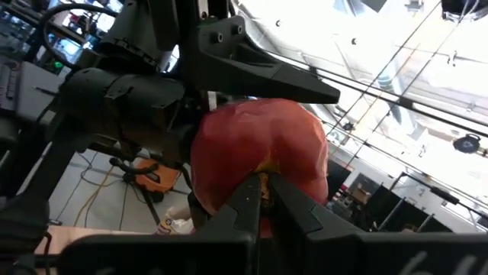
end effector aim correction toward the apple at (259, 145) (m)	0.003 to the left, 0.015 up
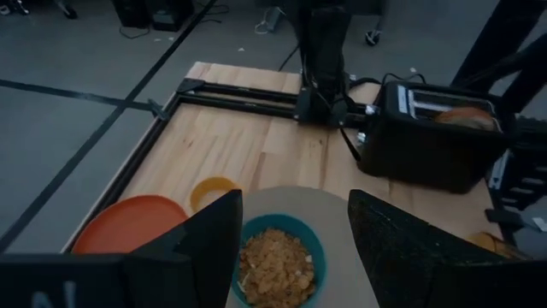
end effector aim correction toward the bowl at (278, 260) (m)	0.007 to the left, 0.236 down
